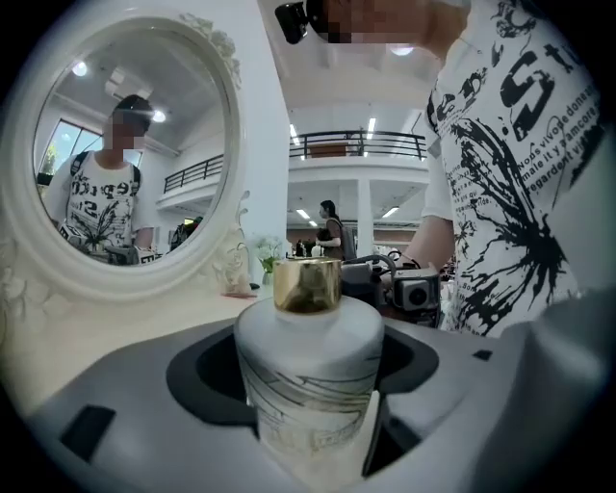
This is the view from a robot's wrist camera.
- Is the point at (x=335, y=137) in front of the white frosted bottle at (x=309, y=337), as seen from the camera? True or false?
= false
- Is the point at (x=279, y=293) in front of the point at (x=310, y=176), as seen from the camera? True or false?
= true
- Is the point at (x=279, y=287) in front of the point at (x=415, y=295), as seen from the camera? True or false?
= true
